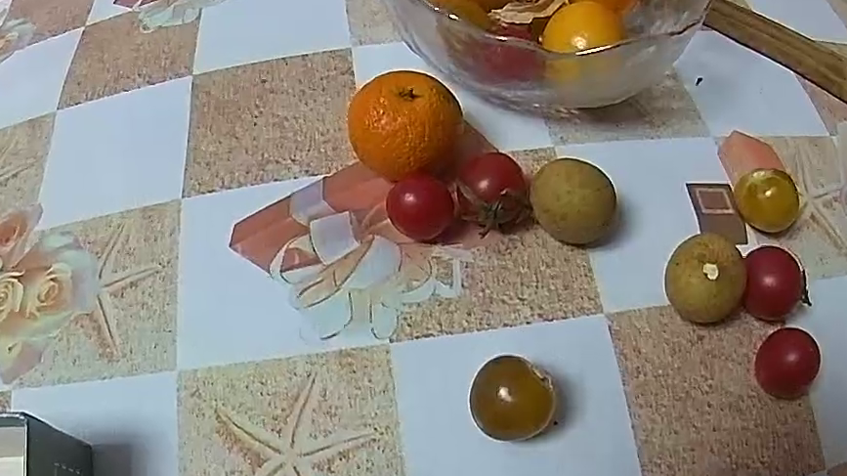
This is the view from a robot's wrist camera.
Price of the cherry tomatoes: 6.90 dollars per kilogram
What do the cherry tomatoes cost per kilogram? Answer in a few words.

6.90 dollars per kilogram

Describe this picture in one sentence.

Small red, brownish and orange fruits are scattered on a checkered, patterned tablecloth near a clear bowl holding more fruit.

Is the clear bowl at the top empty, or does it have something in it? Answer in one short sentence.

The bowl has fruit in it.

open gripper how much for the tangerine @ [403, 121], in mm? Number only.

37

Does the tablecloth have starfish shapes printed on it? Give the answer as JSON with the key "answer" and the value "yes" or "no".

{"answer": "yes"}

